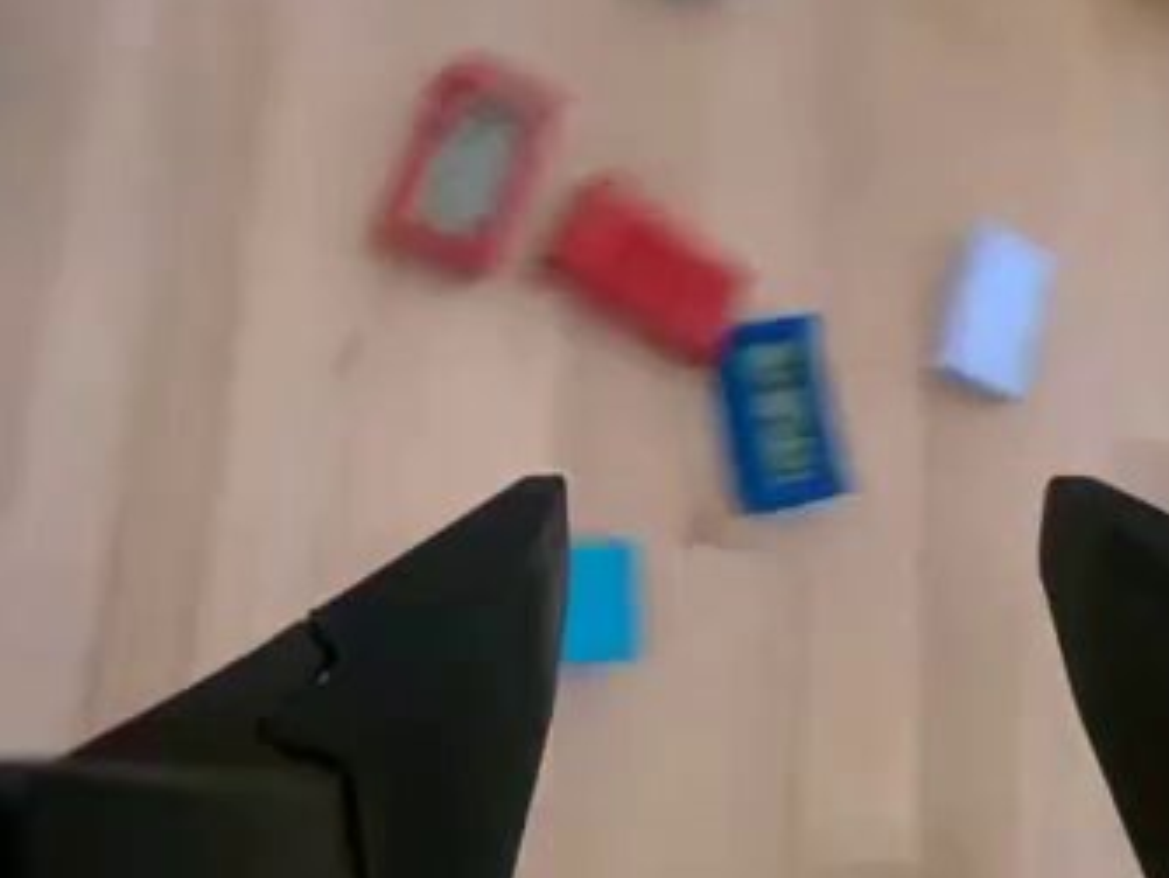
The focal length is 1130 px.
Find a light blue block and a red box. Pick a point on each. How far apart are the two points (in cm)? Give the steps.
Light blue block: pixel (1006, 274), depth ≈ 42.8 cm
Red box: pixel (477, 152), depth ≈ 34.1 cm
Gap across the image ≈ 18.4 cm
Depth gap = 42.8 - 34.1 = 8.7 cm
Total distance = √(gap across the image² + depth gap²) = √(18.4² + 8.7²) = 20.4 cm
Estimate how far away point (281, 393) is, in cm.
31.0
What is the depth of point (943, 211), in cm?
43.7
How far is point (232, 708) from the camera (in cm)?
6.2
